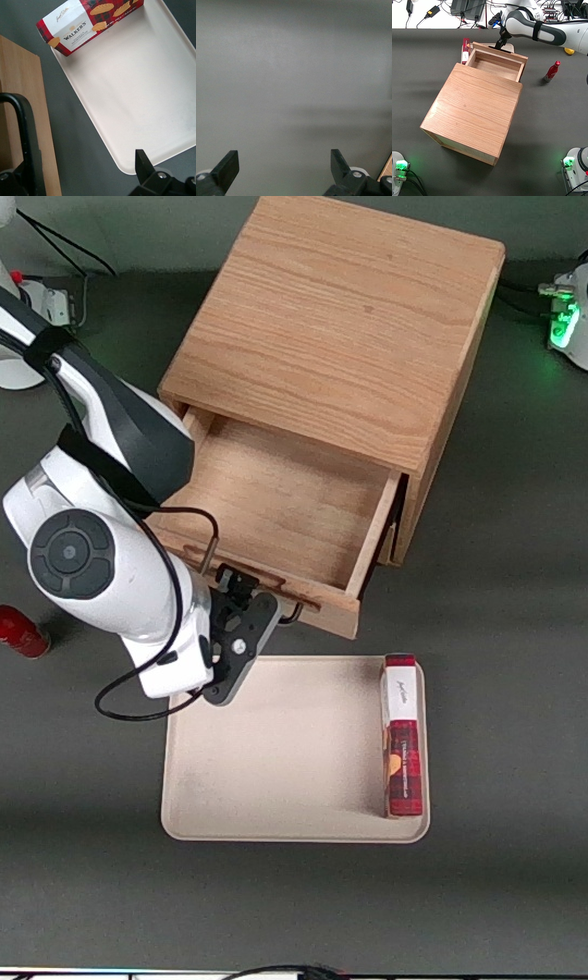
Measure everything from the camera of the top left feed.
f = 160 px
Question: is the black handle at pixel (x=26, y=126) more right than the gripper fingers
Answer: Nope.

